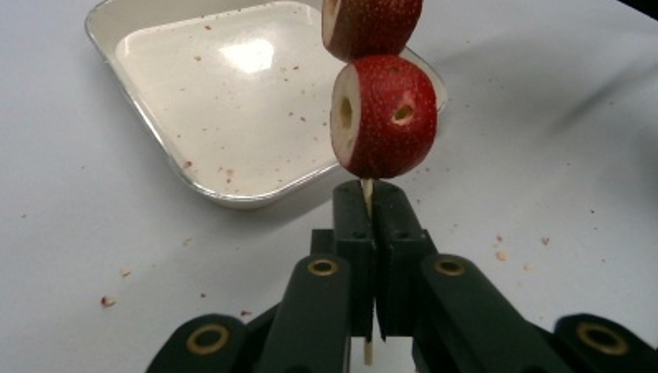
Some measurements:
What is the depth value of the thin wooden skewer @ <366, 193>?
9.5 cm
Is it the case that point <17, 124> is closer to the camera than point <551, 151>? (yes/no)
Yes
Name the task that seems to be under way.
Handling a skewer of red fruit pieces
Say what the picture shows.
A black gripper holds a thin wooden stick with red-skinned, pale-fleshed pieces that look like fruit on it, above a light surface with a cream-coloured tray and scattered crumbs.
How much distance separates the camera from point <269, 84>?
19.3 cm
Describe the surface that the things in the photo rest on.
A plain white or light grey tabletop with scattered crumbs
